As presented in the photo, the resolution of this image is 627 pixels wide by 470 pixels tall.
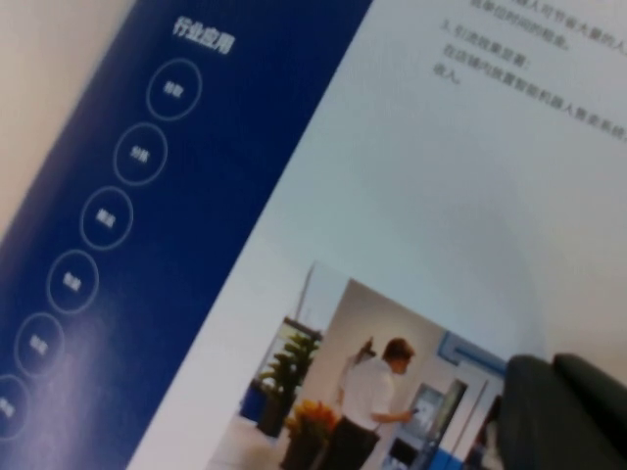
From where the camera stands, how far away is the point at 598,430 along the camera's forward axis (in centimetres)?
9.0

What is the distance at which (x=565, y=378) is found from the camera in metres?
0.107

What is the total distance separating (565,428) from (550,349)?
0.026 m

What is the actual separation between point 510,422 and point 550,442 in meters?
0.025

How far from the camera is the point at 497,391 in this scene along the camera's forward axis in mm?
114

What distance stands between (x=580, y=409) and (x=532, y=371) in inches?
0.55

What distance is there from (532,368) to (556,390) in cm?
1.1

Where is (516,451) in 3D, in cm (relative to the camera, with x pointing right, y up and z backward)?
(3.6, -3.6, -10.5)

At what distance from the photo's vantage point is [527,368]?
11.2 centimetres

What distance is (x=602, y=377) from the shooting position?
10.6cm

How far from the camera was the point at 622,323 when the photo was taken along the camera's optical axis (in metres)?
0.110

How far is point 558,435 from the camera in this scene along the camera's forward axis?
3.43 inches

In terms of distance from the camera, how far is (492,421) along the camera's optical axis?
0.113m

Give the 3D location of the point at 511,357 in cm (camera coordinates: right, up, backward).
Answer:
(3.9, -2.1, -11.6)

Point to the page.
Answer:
[411, 195]
